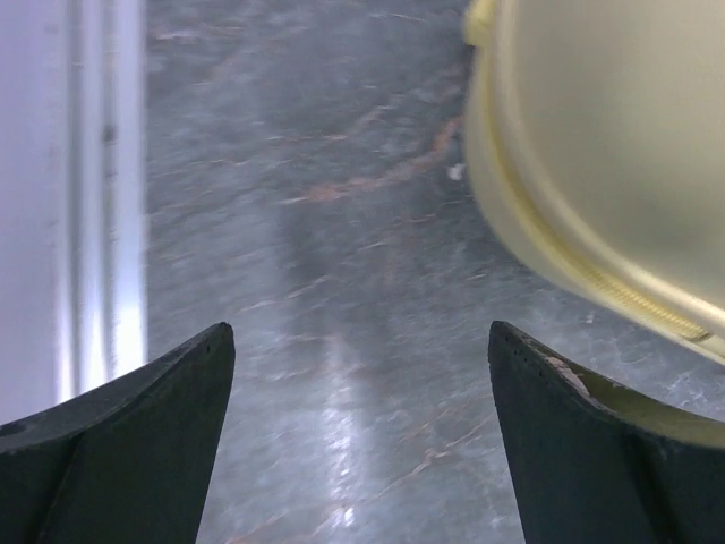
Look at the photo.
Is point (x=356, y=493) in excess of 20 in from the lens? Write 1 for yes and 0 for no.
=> 0
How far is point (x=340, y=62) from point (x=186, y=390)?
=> ~23.4 cm
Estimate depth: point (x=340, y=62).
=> Around 28.6 cm.
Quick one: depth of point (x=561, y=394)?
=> About 9.4 cm.
